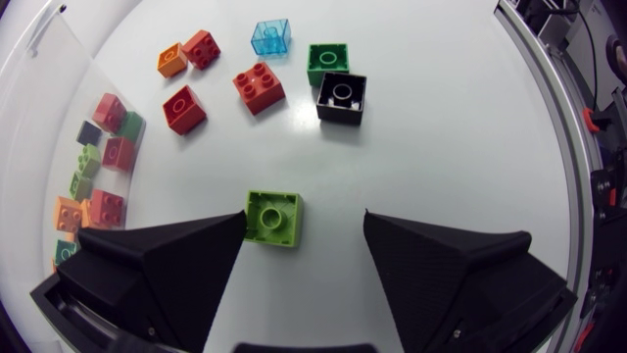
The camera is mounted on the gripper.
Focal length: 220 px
The photo places point (214,269) at a depth of 7.4 centimeters.
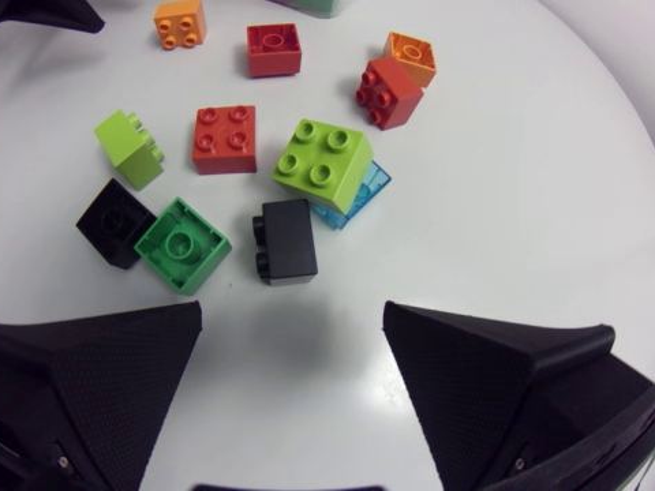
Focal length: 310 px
The photo places point (160,446) at a depth of 11.9 centimeters.
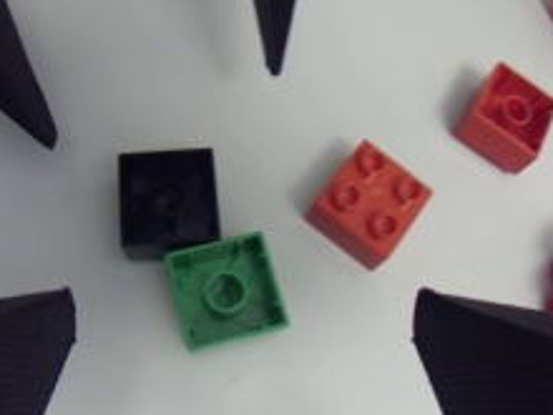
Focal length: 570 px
The photo places point (232,56) at a depth of 22.7 centimeters.
